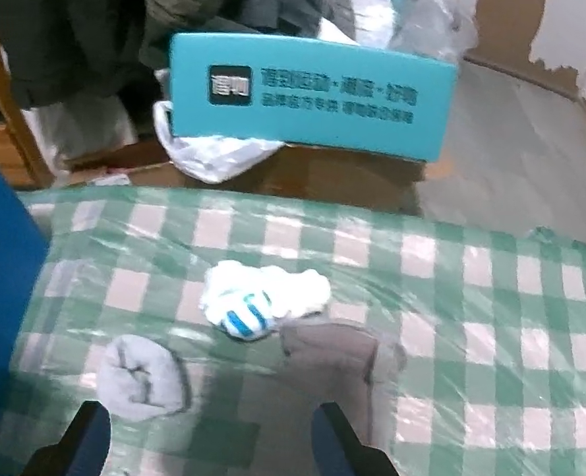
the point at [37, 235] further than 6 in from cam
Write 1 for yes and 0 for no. 1
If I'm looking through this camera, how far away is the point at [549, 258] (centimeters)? 35.0 cm
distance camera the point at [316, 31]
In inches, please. 17.5 in
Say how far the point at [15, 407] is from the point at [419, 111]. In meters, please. 0.521 m
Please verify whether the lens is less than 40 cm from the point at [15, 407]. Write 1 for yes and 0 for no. 1
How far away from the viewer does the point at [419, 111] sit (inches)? 18.7 in
